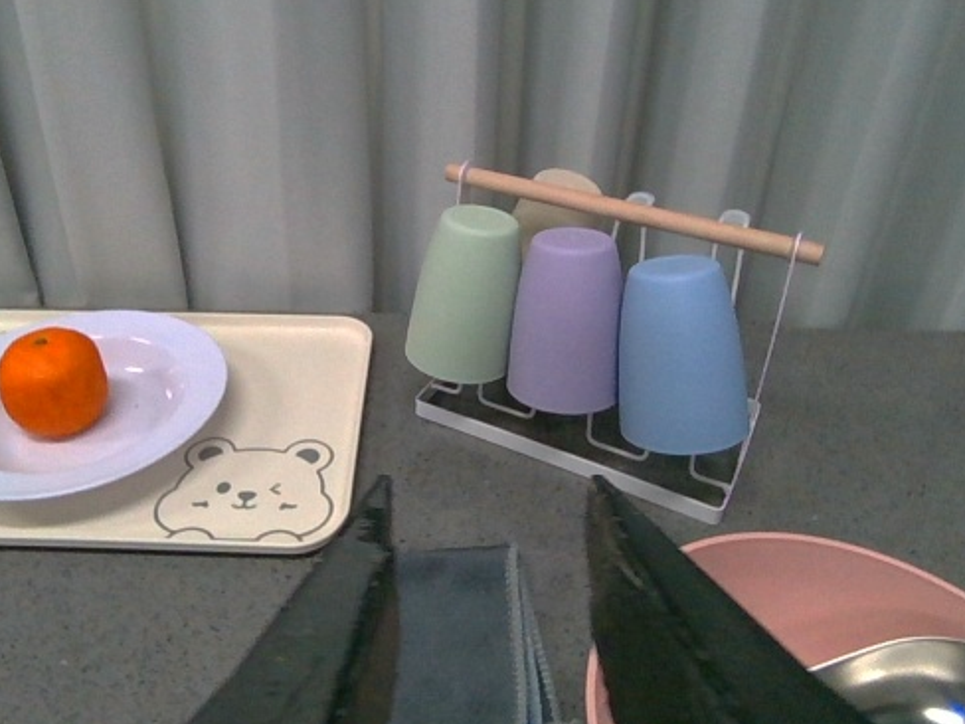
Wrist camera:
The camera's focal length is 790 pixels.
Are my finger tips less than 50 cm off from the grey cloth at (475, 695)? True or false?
true
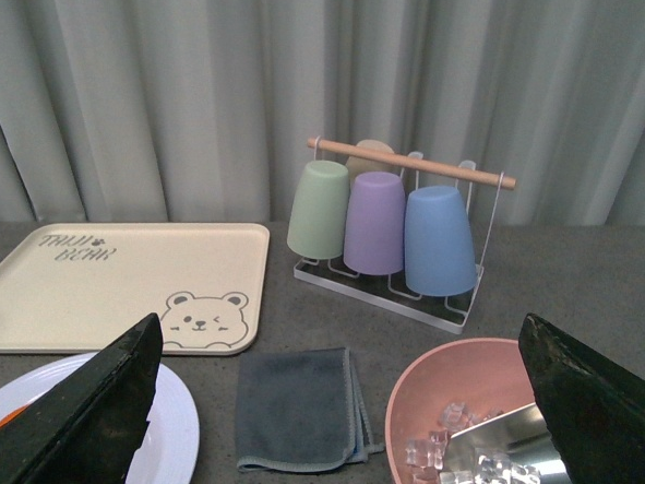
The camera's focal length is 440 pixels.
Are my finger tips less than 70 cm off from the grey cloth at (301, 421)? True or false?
true
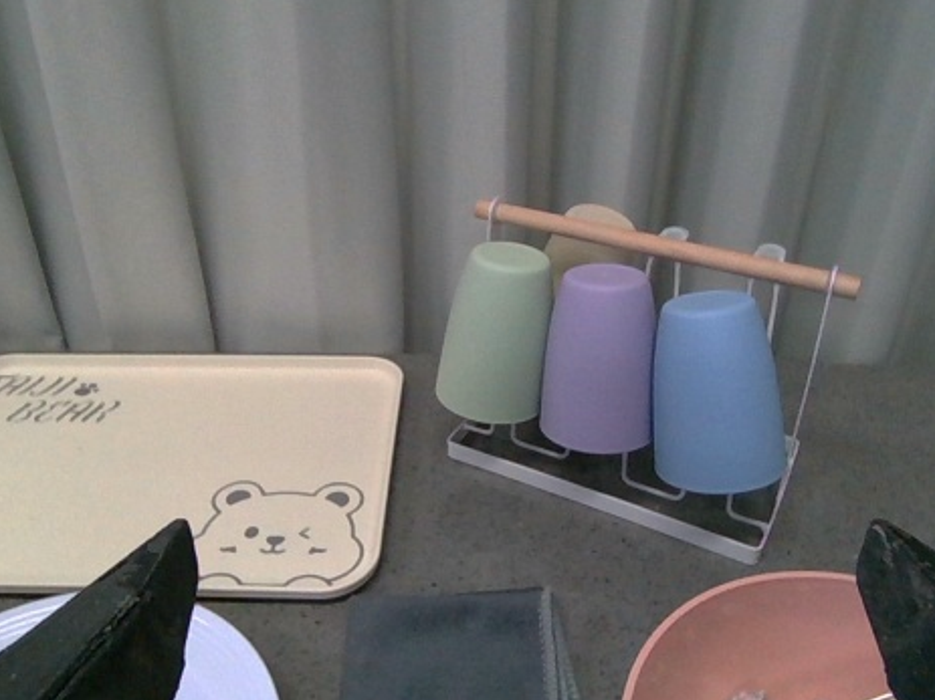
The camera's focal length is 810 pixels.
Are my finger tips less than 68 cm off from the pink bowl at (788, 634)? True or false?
true
